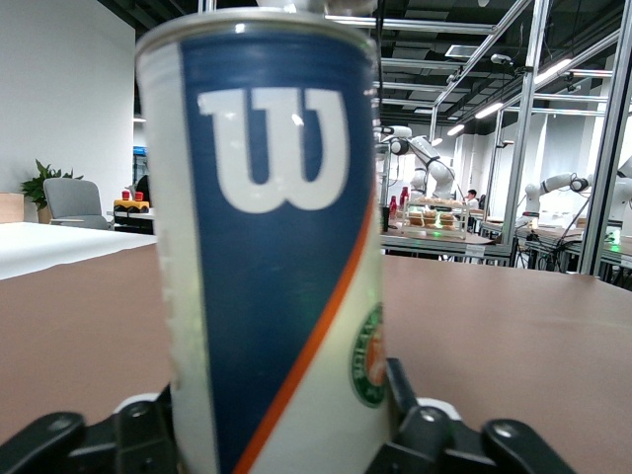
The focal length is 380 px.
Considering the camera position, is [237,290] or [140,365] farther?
[140,365]

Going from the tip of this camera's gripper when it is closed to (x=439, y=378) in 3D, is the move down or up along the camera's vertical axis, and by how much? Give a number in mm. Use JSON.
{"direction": "down", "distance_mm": 75}

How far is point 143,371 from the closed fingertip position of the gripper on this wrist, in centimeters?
24.4

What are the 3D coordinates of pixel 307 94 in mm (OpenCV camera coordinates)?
(-2, -32, 83)

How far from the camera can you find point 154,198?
0.093 metres

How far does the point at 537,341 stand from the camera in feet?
1.669

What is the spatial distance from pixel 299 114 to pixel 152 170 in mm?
38

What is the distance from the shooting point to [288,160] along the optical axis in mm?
83

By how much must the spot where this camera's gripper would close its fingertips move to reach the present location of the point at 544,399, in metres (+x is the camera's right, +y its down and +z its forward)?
(0.221, 0.086, 0.191)

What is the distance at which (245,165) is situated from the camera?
3.21 inches

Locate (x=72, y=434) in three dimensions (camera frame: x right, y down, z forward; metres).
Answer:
(-0.065, 0.051, 0.100)

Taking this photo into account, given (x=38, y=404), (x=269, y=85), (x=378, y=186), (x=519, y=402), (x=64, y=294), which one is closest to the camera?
(x=269, y=85)

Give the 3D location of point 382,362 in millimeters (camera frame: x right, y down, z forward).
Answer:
(17, 33, 105)

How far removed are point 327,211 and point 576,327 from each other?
2.119ft

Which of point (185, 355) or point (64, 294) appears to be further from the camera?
point (64, 294)

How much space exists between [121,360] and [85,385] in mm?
48

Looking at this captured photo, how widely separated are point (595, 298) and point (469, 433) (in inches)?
33.61

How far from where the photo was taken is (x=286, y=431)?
8.8cm

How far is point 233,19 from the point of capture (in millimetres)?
78

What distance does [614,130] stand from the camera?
98.8cm

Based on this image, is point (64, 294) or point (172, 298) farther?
point (64, 294)

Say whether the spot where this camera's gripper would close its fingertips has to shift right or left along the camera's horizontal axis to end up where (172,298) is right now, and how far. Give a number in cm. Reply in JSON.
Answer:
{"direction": "left", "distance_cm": 2.5}

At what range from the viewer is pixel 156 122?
0.087 meters

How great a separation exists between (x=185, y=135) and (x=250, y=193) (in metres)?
0.019

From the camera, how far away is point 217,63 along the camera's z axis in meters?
0.079

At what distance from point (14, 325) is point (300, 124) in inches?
19.55

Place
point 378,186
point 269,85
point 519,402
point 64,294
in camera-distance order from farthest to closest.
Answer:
point 64,294 > point 519,402 > point 378,186 > point 269,85
